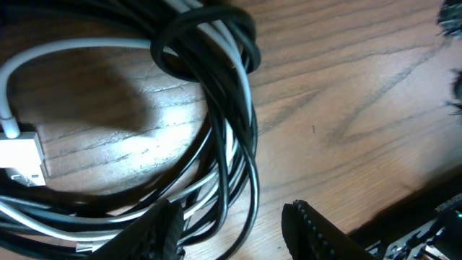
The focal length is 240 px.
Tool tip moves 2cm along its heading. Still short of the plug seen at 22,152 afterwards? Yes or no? No.
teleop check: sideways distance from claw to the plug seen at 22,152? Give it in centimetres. 8.4cm left.
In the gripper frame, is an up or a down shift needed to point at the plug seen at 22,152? Up.
